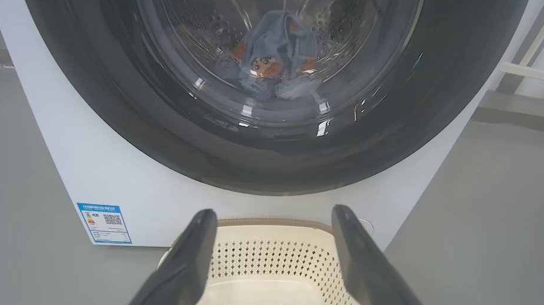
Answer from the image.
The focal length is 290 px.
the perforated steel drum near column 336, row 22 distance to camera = 36 cm
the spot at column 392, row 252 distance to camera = 57 cm
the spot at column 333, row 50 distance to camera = 38 cm
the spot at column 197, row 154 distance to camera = 35 cm
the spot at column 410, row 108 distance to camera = 32 cm
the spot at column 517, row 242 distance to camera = 62 cm
